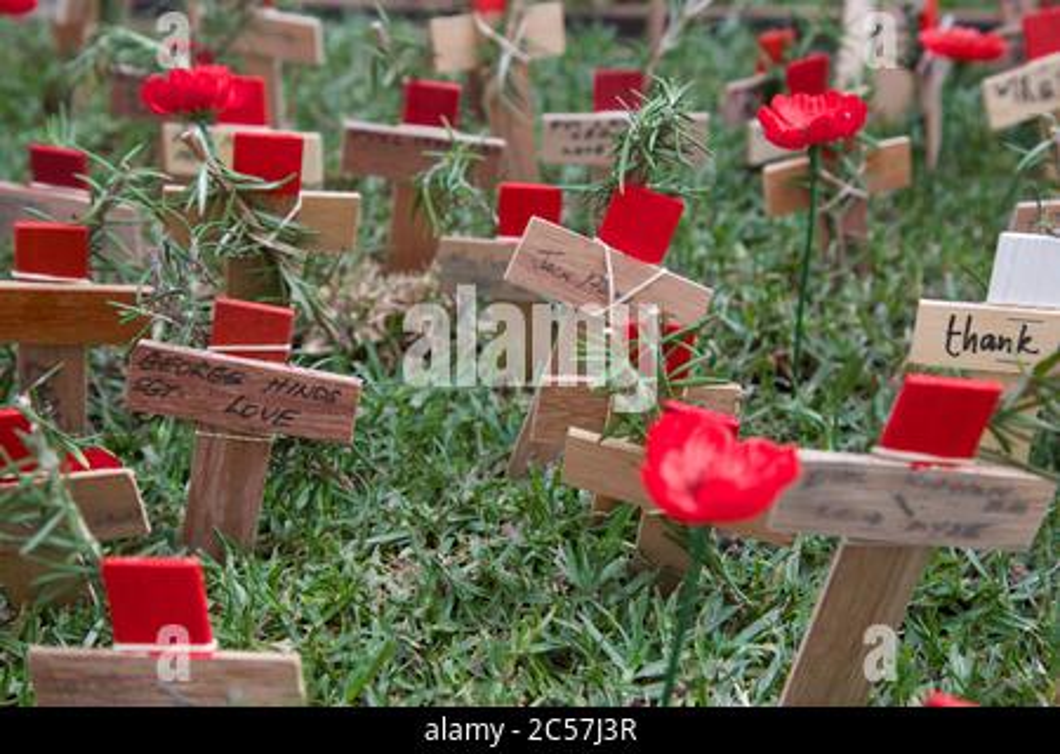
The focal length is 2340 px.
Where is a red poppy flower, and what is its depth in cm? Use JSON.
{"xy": [712, 467], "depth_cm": 119.8}
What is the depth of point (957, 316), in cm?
141.7
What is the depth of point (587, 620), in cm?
144.0
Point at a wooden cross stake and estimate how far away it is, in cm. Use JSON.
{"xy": [585, 286], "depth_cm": 146.9}
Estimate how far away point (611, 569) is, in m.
1.49
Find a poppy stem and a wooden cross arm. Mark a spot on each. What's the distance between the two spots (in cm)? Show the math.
Poppy stem: pixel (806, 258), depth ≈ 167.4 cm
Wooden cross arm: pixel (154, 691), depth ≈ 126.0 cm
Gap in the image plane ≈ 47.4 cm
Depth gap = 167.4 - 126.0 = 41.4 cm
Straight-line distance = sqrt(gap in the image plane^2 + depth gap^2) = sqrt(47.4^2 + 41.4^2) = 62.9 cm
